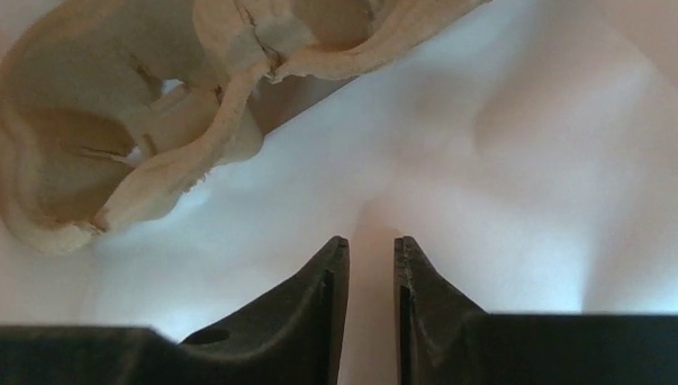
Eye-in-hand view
> the surface at (x=547, y=52) further from lens than the surface at (x=544, y=378)
yes
> Is the surface at (x=499, y=337) farther from the camera than the surface at (x=647, y=235), or is it the other way around?
the surface at (x=647, y=235)
> distance from camera to the surface at (x=675, y=87), in cm?
16.2 cm
> From the camera, how far is the surface at (x=250, y=291), in cm?
19.8 cm
> What depth would a depth sensor at the camera report for the surface at (x=563, y=173), in cm?
17.0 cm
> Can you measure the surface at (x=544, y=378) to the surface at (x=563, y=173), in cm?
15.7 cm
